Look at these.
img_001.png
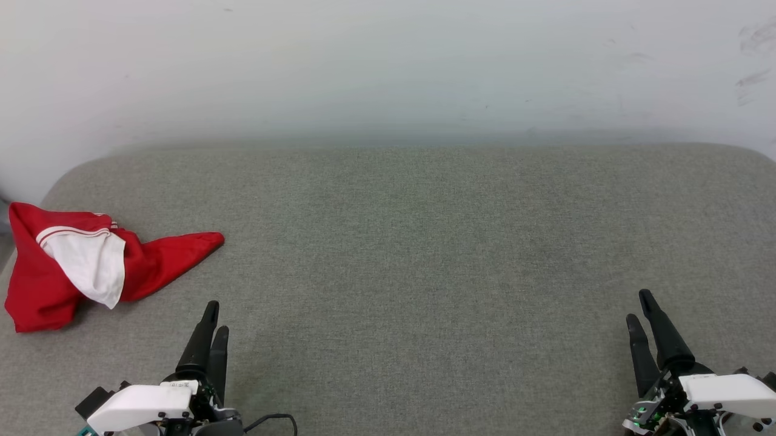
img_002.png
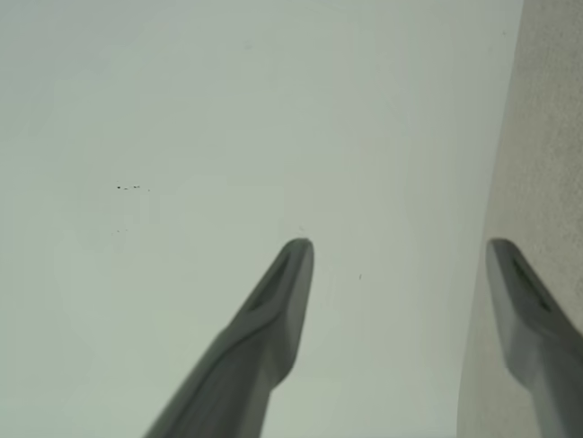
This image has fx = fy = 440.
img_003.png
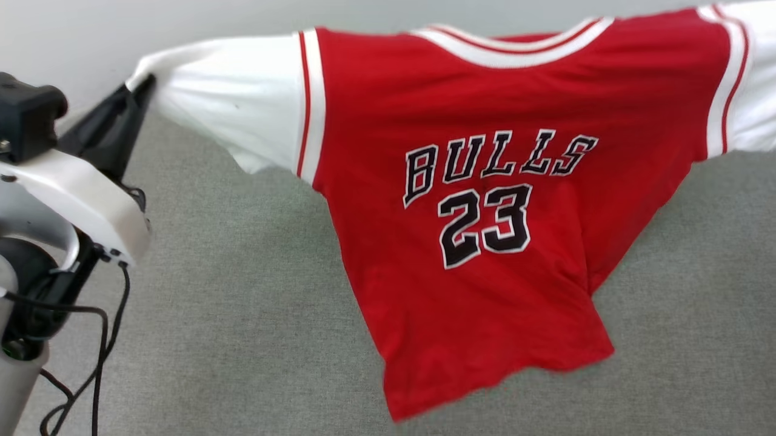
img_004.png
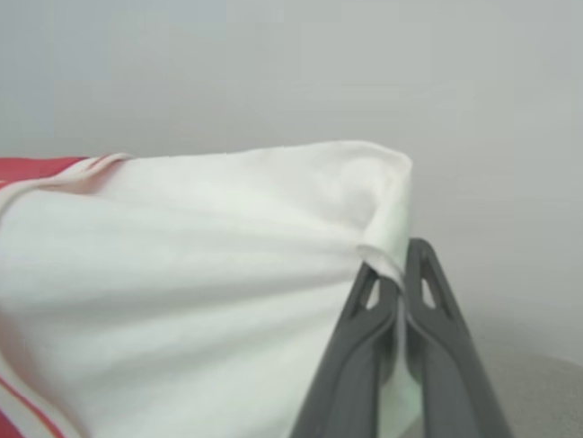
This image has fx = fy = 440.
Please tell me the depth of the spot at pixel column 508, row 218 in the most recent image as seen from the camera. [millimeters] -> Looks like 499 mm.
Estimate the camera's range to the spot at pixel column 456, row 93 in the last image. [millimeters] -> I'd say 437 mm.
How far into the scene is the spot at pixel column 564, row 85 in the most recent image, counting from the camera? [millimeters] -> Somewhere near 397 mm.
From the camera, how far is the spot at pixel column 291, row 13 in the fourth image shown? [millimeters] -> Roughly 446 mm from the viewpoint.
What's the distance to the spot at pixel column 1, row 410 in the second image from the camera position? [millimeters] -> 1088 mm, roughly.
